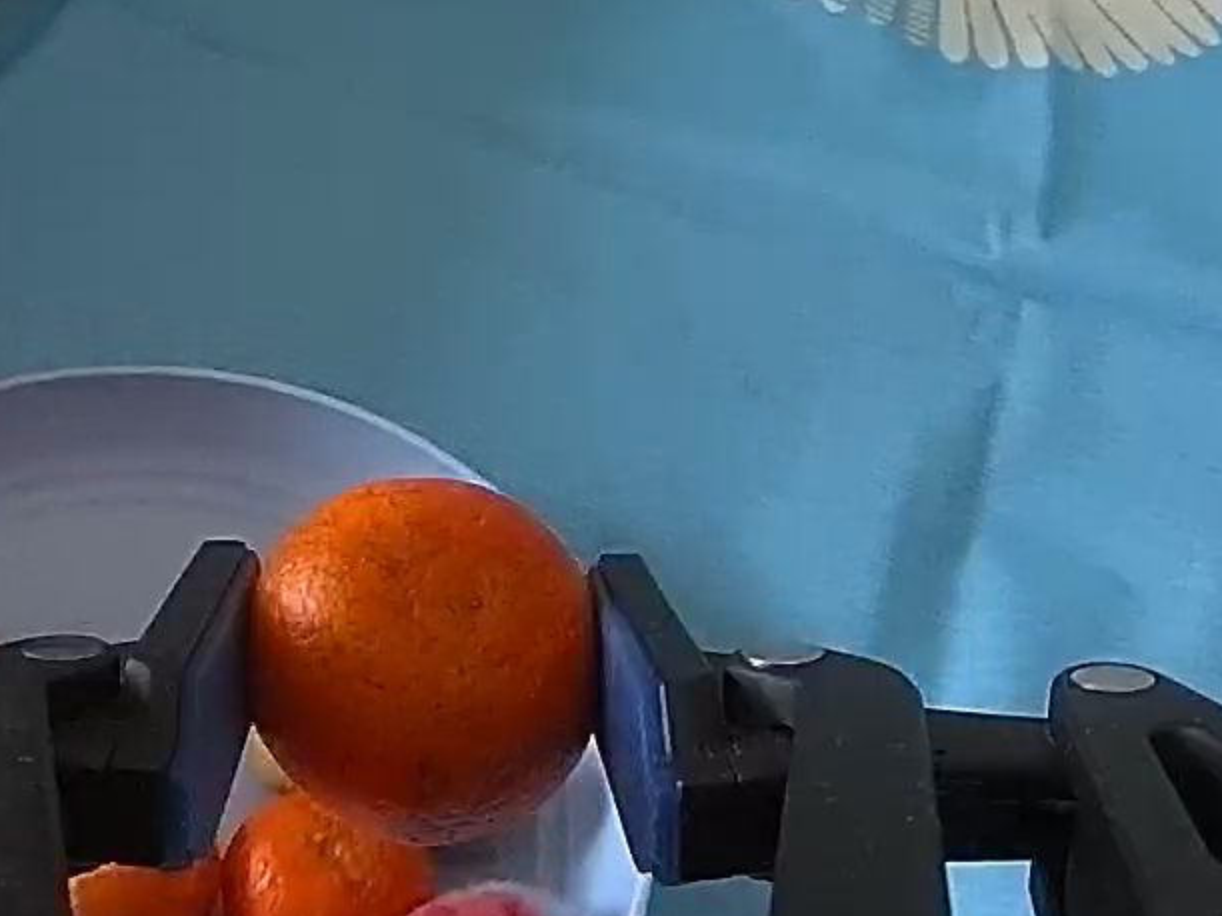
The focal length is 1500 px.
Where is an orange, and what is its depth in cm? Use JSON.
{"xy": [421, 631], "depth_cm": 12.0}
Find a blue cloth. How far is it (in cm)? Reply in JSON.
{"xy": [989, 379], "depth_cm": 37.0}
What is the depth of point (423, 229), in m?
0.404
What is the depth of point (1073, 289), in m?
0.393
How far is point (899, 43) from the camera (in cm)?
47.5
